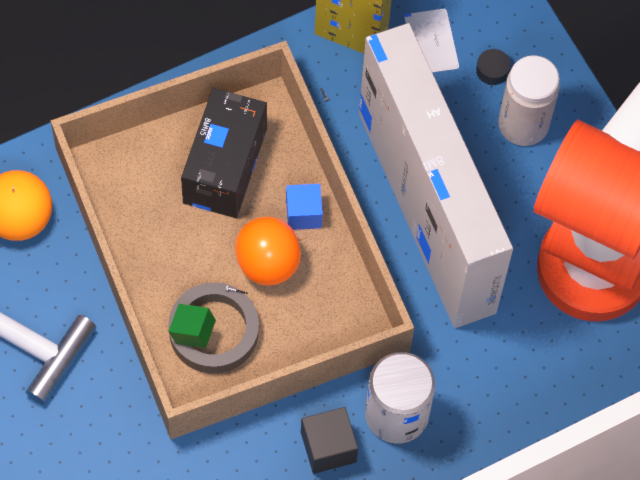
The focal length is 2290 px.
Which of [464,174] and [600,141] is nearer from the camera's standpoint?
[600,141]

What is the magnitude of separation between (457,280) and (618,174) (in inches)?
15.63

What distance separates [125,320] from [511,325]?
45.5 cm

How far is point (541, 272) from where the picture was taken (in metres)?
2.699

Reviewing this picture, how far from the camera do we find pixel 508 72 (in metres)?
2.828

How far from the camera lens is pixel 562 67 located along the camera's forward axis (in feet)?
9.329

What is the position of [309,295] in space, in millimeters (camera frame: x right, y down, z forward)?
(-12, 66, 2709)

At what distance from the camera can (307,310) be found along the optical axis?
2.701 meters

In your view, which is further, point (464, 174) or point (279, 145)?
point (279, 145)

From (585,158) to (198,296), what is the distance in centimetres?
60.8

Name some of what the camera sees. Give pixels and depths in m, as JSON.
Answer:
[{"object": "card", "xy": [434, 38], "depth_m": 2.854}, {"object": "block", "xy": [192, 325], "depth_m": 2.624}]

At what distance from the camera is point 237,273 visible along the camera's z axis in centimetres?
271.8

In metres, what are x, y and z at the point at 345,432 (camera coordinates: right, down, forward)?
(0.029, 0.218, 2.590)

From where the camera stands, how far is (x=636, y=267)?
8.457 feet

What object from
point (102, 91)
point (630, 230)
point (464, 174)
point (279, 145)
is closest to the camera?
point (630, 230)

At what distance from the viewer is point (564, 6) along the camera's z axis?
366.8cm

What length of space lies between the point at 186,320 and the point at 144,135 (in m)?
0.277

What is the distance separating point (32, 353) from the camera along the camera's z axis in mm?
2656
